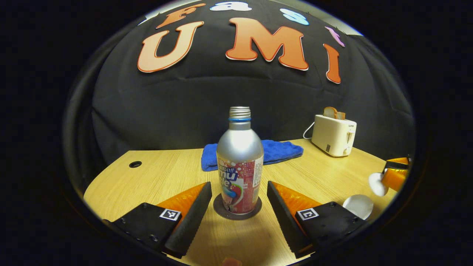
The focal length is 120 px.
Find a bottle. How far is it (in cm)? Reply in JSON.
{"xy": [240, 152], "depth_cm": 12.9}
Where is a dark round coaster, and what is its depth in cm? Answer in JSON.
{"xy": [219, 208], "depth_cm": 18.8}
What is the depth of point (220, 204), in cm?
19.9
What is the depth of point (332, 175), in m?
0.25
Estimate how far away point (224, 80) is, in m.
0.39
